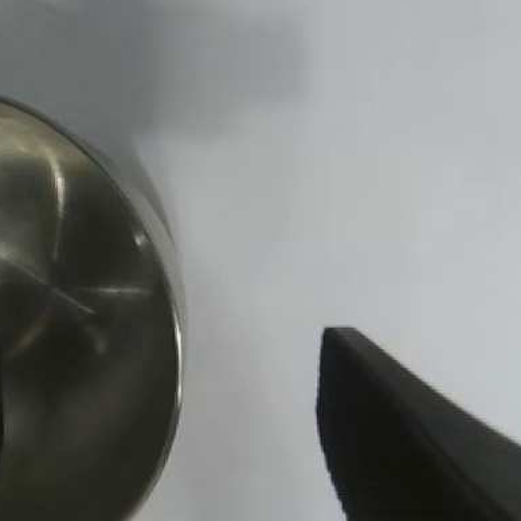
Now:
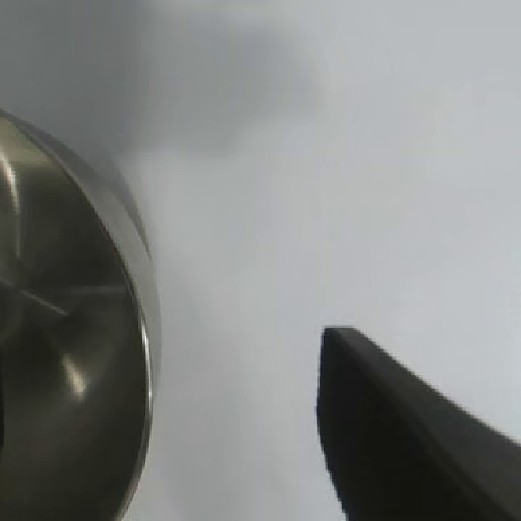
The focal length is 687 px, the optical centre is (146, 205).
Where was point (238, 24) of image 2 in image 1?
[271, 48]
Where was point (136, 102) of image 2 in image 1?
[171, 116]
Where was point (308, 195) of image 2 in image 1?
[330, 210]
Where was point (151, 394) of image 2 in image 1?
[180, 390]
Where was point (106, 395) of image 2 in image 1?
[131, 391]
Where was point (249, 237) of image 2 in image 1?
[272, 247]
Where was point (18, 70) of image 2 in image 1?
[60, 82]
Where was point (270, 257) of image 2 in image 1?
[292, 267]
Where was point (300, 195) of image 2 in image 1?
[323, 210]
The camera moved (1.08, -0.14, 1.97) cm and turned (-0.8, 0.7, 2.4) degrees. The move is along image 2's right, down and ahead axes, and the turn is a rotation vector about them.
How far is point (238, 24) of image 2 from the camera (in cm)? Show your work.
In image 1: (271, 48)
Lens distortion: small
Without the rotation = (271, 48) rotated by (0.8, -0.7, -2.4) degrees = (256, 33)
Shift in x = 256 − 238 = 18 px
Pixels from centre = 256 − 146 = 110 px
Depth = (focal length × move right − pixels from centre × move ahead) / shift = (687 × 1.08 − 110 × 1.97) / 18 = (741.96 − 216.7) / 18 = 525.26 / 18 = 29.2 cm
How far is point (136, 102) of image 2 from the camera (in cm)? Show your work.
In image 1: (171, 116)
Lens distortion: small
Without the rotation = (171, 116) rotated by (0.8, -0.7, -2.4) degrees = (159, 105)
Shift in x = 159 − 136 = 23 px
Pixels from centre = 159 − 146 = 13 px
Depth = (focal length × move right − pixels from centre × move ahead) / shift = (687 × 1.08 − 13 × 1.97) / 23 = (741.96 − 25.61) / 23 = 716.35 / 23 = 31.1 cm
